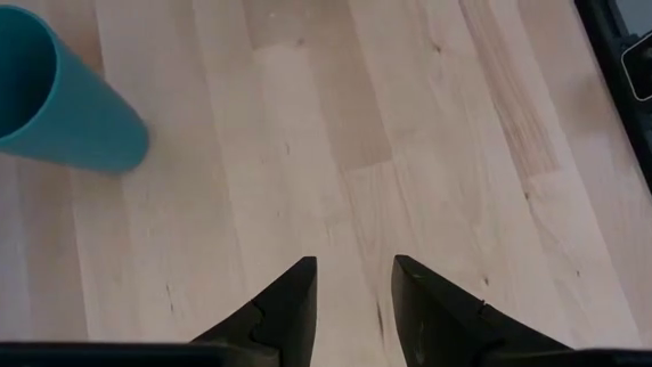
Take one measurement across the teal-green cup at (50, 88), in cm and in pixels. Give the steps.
True size ≈ 7.4 cm
Opposite edges: (37, 159), (60, 40)
Size in pixels = sqrt((60 - 37)^2 + (159 - 40)^2) = 121 px
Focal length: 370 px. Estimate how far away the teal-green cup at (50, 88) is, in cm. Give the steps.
Depth = focal length * true size / size in pixels = 370 * 7.4 / 121 = 22.6 cm
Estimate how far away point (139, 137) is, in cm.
30.7
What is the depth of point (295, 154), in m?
0.314
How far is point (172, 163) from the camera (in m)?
0.322
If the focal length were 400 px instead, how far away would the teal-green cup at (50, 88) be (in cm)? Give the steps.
Depth = focal length * true size / size in pixels = 400 * 7.4 / 121 = 24.5 cm
